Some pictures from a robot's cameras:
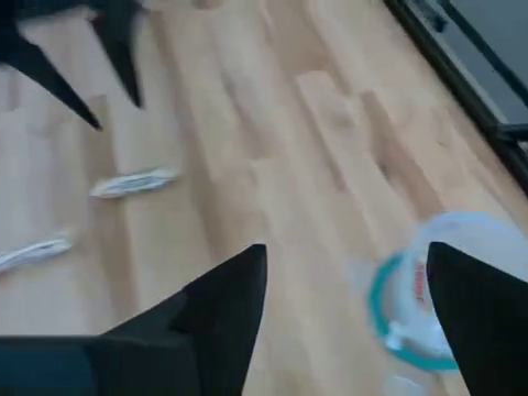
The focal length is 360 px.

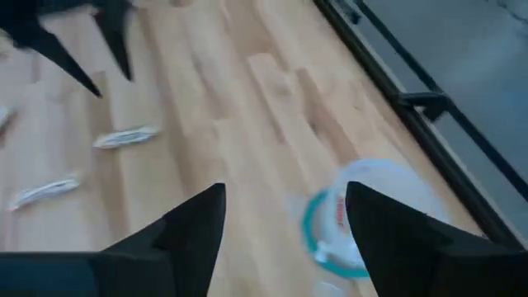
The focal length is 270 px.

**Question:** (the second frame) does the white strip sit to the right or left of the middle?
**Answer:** Left

